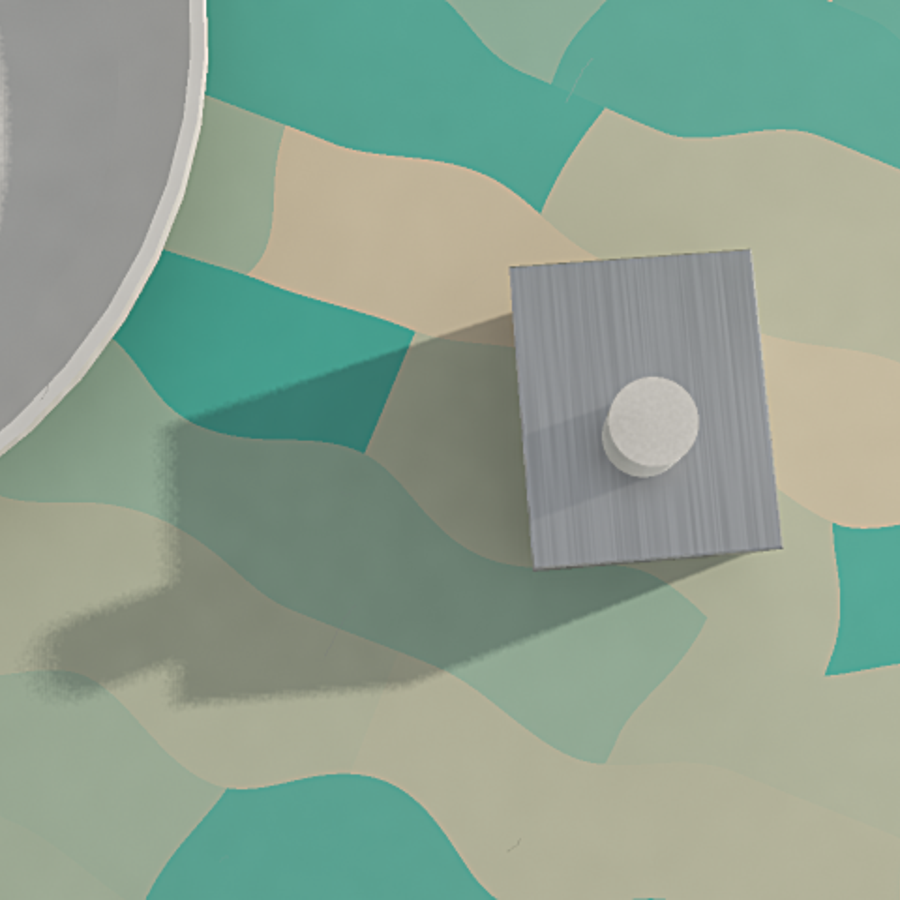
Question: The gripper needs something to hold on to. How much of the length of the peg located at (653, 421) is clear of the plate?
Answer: around 0.022 m

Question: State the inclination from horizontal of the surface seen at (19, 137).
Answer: around 0°

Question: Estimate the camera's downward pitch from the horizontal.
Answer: around 82°

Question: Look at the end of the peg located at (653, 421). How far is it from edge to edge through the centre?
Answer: around 0.018 m

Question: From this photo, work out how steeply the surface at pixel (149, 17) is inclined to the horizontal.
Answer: around 30°

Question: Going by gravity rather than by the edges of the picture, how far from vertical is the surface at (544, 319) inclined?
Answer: around 90°

